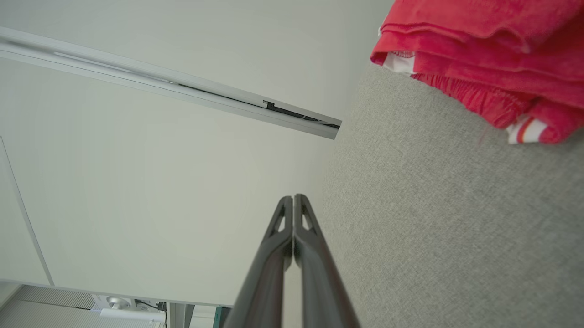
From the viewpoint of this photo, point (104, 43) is 0.501 m away.
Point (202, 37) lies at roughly 0.525 m from the camera.
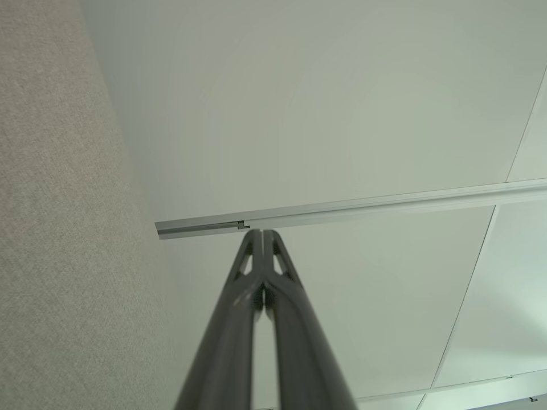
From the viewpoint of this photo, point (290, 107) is 0.641 m away.
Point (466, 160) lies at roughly 0.743 m from the camera.
